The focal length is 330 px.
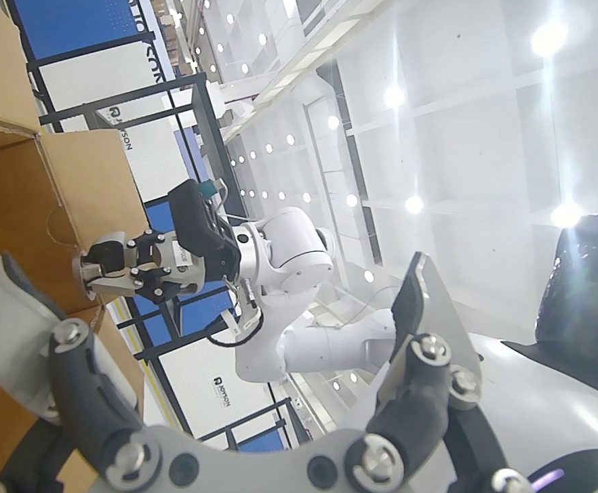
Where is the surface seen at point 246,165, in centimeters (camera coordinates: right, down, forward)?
(-137.7, -213.0, 842.0)

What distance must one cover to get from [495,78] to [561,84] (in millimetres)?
691

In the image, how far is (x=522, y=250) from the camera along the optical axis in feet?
14.268

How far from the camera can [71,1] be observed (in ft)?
7.415

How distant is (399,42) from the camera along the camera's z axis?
188.72 inches

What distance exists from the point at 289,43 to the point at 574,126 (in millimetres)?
4706

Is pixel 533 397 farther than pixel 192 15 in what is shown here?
No

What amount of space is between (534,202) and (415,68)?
2.391m

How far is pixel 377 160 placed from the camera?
574.8cm

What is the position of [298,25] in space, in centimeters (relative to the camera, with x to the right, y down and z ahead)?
(1.0, -399.8, 575.2)

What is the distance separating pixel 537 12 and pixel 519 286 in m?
3.139

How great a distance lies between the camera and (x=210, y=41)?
291.23 inches

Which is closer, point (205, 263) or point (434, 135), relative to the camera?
point (205, 263)

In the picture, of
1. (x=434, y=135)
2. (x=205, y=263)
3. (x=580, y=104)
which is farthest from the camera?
(x=434, y=135)

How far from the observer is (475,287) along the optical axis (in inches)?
195.95

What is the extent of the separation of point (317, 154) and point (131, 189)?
663.6 cm

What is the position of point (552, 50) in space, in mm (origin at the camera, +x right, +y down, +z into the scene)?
(2632, -2032, 3481)

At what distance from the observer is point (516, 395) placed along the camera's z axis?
1.320ft

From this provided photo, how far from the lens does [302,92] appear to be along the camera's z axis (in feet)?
21.663

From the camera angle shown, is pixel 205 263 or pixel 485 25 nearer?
pixel 205 263

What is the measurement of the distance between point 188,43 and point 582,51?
24.005 ft

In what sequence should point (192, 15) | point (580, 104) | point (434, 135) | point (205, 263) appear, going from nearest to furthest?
point (205, 263), point (580, 104), point (434, 135), point (192, 15)

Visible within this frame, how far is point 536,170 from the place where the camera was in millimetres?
4006
